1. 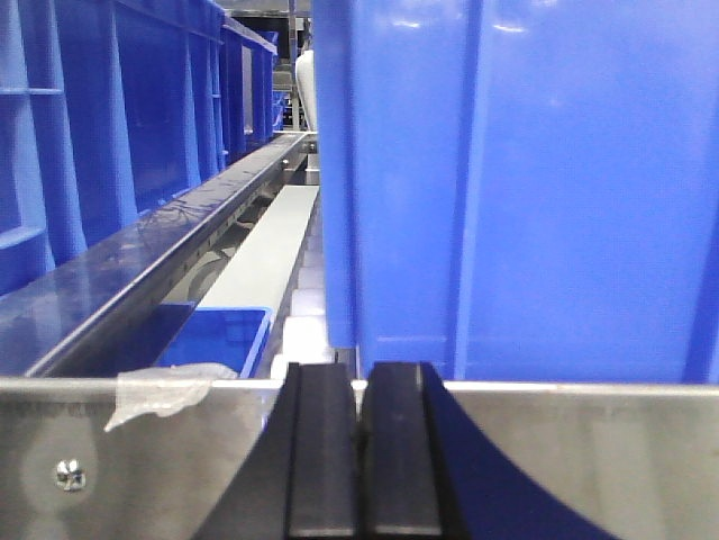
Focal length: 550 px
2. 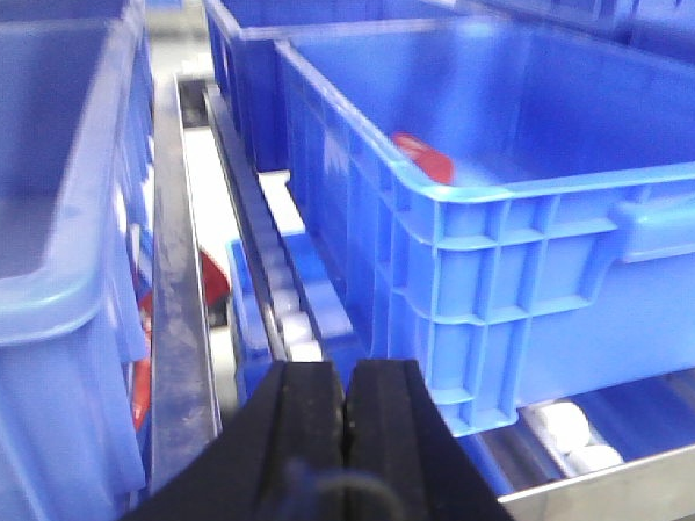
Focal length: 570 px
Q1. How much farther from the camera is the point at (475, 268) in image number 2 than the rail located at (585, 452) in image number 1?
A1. 12.2 cm

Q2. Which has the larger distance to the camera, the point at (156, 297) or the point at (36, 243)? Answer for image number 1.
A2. the point at (156, 297)

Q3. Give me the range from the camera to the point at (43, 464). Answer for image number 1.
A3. 18.6 cm

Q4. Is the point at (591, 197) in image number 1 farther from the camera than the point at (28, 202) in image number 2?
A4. no

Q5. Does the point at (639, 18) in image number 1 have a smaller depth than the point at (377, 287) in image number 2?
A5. yes

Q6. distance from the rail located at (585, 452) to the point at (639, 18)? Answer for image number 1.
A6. 13.4 cm

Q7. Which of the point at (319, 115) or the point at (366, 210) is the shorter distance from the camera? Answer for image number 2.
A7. the point at (366, 210)

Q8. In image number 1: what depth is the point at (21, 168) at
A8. 22.5 cm

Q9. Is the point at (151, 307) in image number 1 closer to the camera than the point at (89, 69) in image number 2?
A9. yes

